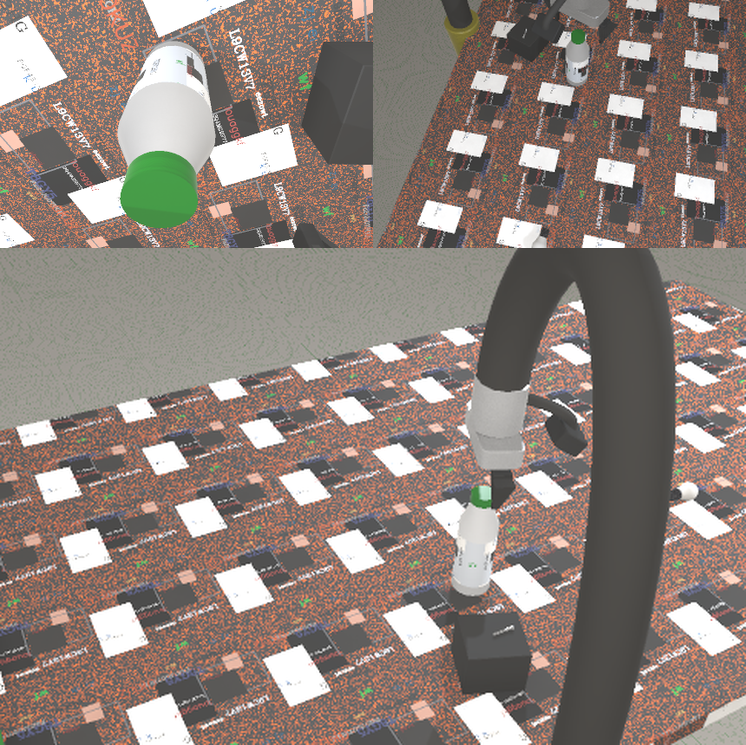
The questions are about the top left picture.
Is the separation between the box and the tool tip below 89 millimeters? Yes or no?
no
How much more must the gripper move forward for its fingers to be level with the bottle (mm)? Just the number.
38
How much left-right adjustment before the fingers are lined up with the bottle (mm)?
right: 6
